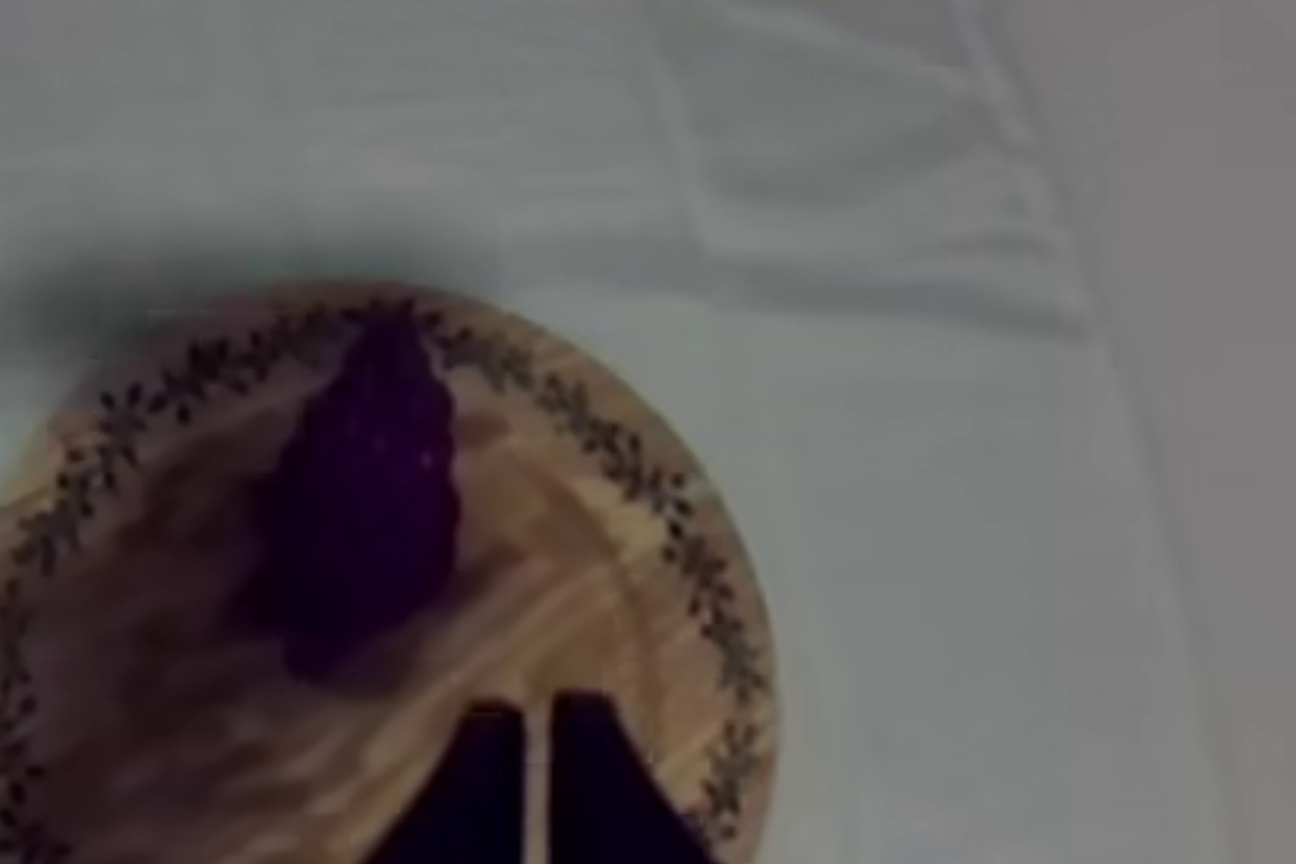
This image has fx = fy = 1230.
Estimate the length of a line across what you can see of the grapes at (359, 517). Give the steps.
Actual size ≈ 12.8 cm
Opposite edges: (339, 667), (388, 311)
Size in the image = √((388 − 339)² + (667 − 311)²) = 359 px
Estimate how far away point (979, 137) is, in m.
0.56
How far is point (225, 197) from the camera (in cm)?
44.5
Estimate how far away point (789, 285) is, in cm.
51.6
